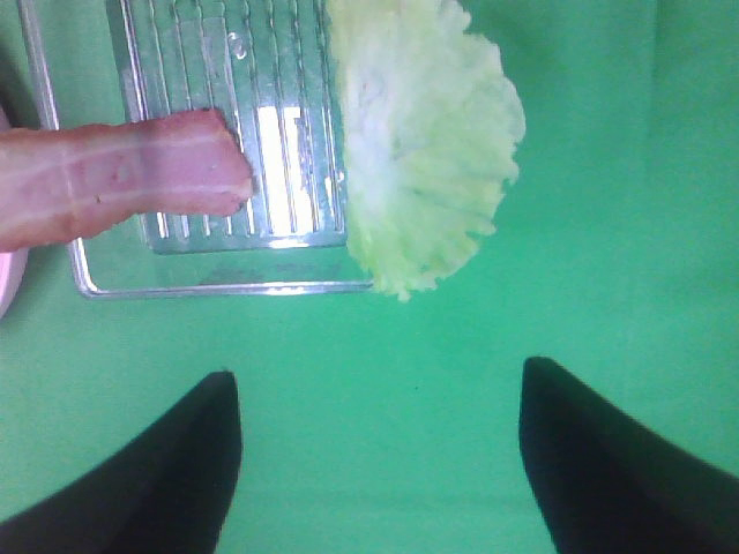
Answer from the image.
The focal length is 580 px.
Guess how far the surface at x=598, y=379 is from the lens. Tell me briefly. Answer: Somewhere near 28.0 cm.
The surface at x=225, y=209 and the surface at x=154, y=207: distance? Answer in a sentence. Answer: They're about 3.4 cm apart.
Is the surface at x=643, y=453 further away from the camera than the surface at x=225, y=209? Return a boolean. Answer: false
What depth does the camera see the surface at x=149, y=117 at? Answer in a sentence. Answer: The depth is 27.1 cm.
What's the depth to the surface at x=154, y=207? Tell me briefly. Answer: 27.5 cm from the camera.
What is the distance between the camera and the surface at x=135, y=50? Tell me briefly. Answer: Approximately 26.5 cm.
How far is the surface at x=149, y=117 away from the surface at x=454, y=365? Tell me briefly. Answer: Estimated: 18.8 cm.
